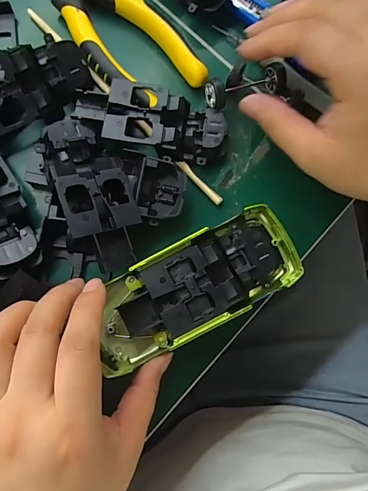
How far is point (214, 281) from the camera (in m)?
0.206
